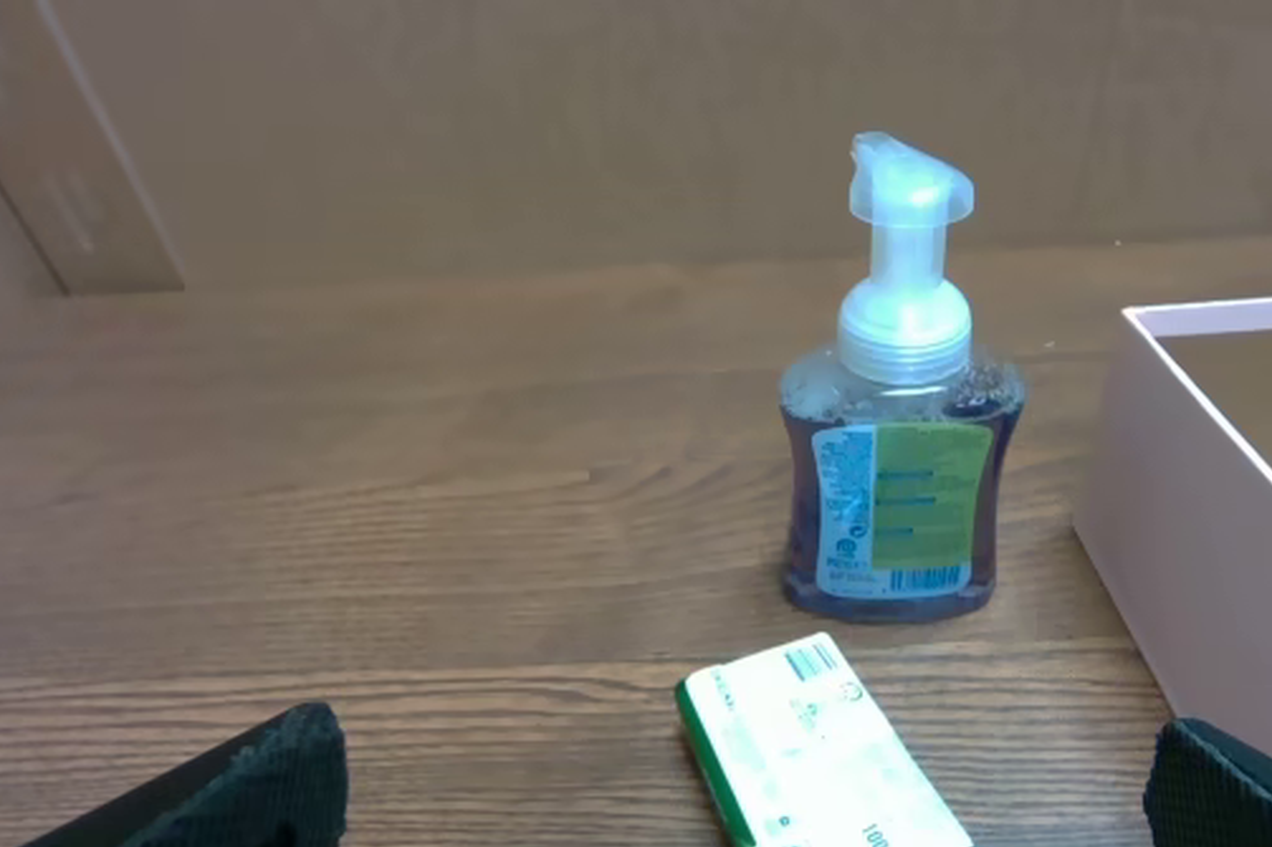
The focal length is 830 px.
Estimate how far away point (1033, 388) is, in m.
0.441
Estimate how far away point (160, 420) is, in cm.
46.0
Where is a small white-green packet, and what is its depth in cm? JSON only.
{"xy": [848, 838], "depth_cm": 21.7}
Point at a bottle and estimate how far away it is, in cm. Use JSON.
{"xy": [898, 400], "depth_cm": 25.3}
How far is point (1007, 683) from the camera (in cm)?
28.9
